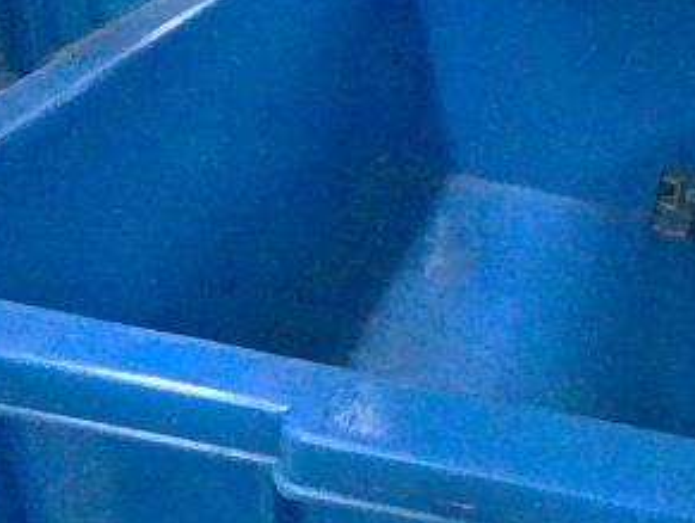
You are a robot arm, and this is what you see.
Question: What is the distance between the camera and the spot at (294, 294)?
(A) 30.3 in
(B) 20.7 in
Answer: B

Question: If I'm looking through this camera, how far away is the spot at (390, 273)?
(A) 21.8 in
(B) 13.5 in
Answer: A

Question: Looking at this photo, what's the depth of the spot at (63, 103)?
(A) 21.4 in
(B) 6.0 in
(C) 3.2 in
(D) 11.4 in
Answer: D

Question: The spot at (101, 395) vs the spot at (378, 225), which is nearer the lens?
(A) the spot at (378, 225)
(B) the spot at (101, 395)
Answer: B

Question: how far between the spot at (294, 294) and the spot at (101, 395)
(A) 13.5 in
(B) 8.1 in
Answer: A

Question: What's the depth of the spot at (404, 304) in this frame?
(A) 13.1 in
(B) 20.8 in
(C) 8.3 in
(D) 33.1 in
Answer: B

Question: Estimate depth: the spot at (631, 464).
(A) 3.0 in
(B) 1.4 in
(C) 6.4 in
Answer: C

